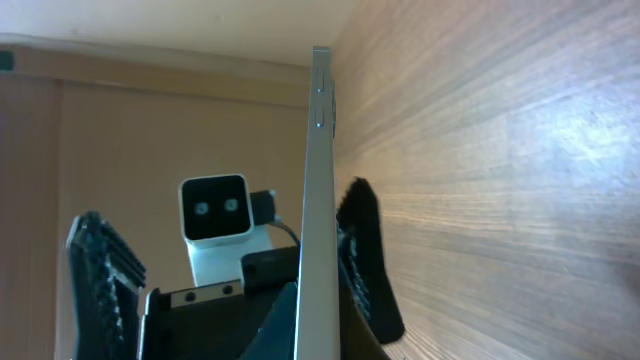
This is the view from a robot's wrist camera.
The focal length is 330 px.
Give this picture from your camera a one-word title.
Edgewise

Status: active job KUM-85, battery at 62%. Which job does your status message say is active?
The active job is KUM-85.

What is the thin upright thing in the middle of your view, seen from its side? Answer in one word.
Phone

Is the separation between point <517, 117> and the camera under 10 centimeters?
Nope.

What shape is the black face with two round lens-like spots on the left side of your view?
It is a square with rounded corners.

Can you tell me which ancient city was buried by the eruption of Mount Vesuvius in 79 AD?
Pompeii was buried by that eruption, along with nearby towns such as Herculaneum.

